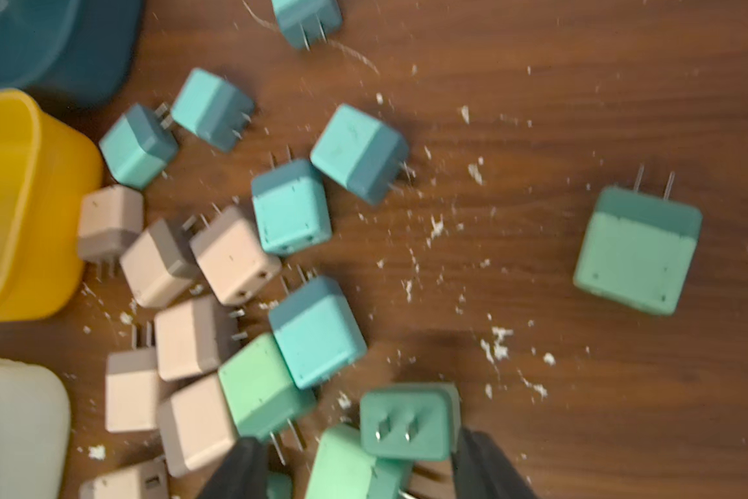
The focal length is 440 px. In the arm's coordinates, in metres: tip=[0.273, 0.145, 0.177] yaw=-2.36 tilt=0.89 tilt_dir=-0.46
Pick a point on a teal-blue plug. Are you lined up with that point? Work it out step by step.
Teal-blue plug: pixel (211, 109)
Spot straight below the gripper: (443, 427)
Gap right in the picture ≈ -0.156 m
Gap up in the picture ≈ 0.194 m
Picture right, in the arm's axes = (cos(yaw), sin(yaw)) = (cos(-2.36), sin(-2.36)) = (-0.710, -0.704)
Picture up, in the arm's axes = (-sin(yaw), cos(yaw)) = (0.704, -0.710)
Move = gap right * picture right + gap up * picture up = -0.156 * (-0.710, -0.704) + 0.194 * (0.704, -0.710) = (0.247, -0.028) m
Target = tip + move = (0.273, 0.145) + (0.247, -0.028) = (0.520, 0.117) m
Length of the move = sqrt(0.247^2 + (-0.028)^2) = 0.249 m
Lined up (within 0.02 m)? 0.249 >= 0.02, so no
